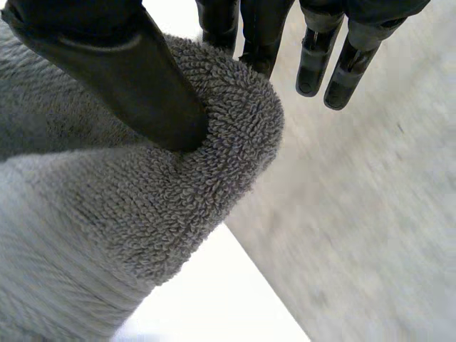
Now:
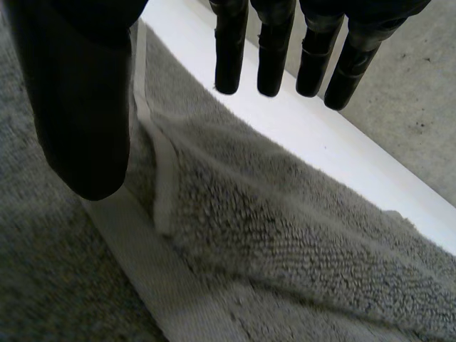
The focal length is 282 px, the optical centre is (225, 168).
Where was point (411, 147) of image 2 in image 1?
[312, 316]
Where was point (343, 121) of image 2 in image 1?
[255, 276]
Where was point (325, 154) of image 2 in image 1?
[203, 321]
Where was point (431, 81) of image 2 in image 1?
[329, 256]
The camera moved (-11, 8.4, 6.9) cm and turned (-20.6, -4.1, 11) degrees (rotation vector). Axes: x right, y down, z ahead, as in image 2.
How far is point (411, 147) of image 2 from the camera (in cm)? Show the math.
In image 1: (312, 316)
Lens distortion: small
Without the rotation = (312, 316) rotated by (20.6, 4.1, -11) degrees = (340, 187)
Disparity in x = 340 - 411 = -71 px
Pixels from centre = 340 - 225 = 115 px
Depth = (focal length * move right - pixels from centre * move ahead) / disparity = (282 * (-11) - 115 * 6.9) / (-71) = (-3102 - 793.5) / (-71) = -3895.5 / (-71) = 54.9 cm
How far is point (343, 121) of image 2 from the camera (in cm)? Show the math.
In image 1: (255, 276)
Lens distortion: small
Without the rotation = (255, 276) rotated by (20.6, 4.1, -11) degrees = (283, 162)
Disparity in x = 283 - 343 = -60 px
Pixels from centre = 283 - 225 = 58 px
Depth = (focal length * move right - pixels from centre * move ahead) / disparity = (282 * (-11) - 58 * 6.9) / (-60) = (-3102 - 400.2) / (-60) = -3502.2 / (-60) = 58.4 cm
